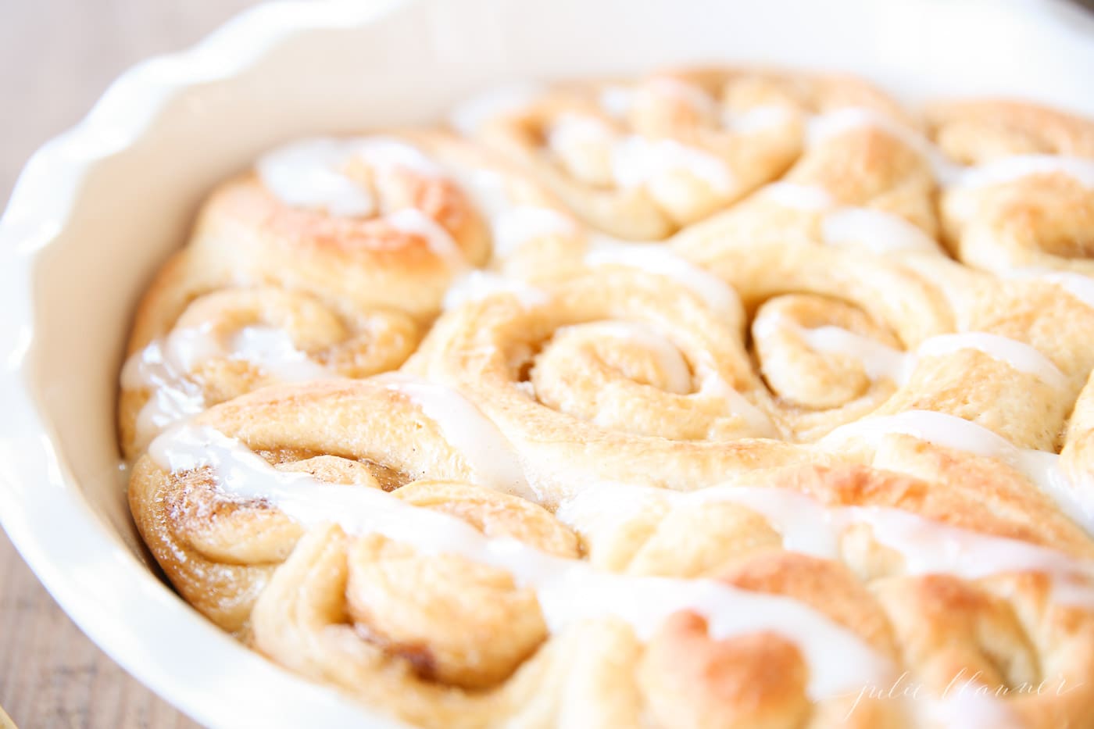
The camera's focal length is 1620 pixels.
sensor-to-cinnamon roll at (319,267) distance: 27.5 cm
